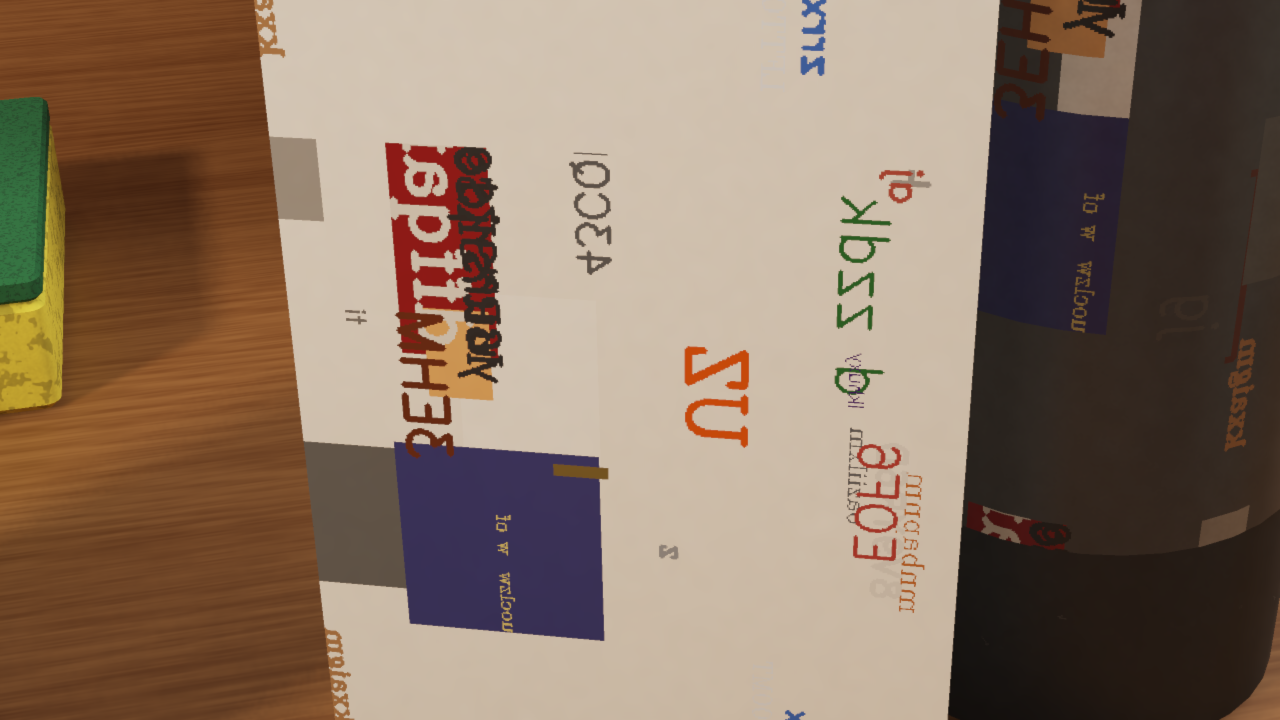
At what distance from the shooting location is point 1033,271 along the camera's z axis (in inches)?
12.13

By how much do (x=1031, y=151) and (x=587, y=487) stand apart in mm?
83

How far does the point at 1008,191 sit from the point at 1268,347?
5.0cm

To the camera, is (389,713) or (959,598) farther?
(959,598)

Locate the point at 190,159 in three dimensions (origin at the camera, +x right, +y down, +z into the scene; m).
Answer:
(-0.129, -0.058, 0.581)

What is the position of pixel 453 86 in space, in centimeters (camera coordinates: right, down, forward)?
(-2.4, -3.5, 25.8)

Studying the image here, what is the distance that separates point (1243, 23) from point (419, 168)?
118 millimetres

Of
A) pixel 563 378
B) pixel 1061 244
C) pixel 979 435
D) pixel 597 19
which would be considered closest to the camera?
pixel 597 19

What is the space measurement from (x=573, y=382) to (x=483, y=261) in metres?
0.02

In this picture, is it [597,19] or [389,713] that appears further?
[389,713]

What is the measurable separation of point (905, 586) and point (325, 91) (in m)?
0.10

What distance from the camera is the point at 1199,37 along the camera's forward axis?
0.936ft

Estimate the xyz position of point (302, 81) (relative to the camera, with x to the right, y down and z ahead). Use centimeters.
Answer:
(-4.4, -3.6, 26.1)

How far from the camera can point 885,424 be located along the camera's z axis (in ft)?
0.89

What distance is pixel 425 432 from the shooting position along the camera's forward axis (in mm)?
284

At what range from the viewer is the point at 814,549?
0.28 meters

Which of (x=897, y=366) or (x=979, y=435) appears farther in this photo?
(x=979, y=435)

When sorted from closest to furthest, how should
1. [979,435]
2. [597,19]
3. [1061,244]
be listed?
[597,19]
[1061,244]
[979,435]

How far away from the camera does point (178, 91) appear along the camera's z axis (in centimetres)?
62.8

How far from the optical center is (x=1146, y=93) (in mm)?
290

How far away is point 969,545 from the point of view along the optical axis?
337mm

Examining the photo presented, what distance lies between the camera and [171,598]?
0.39 meters
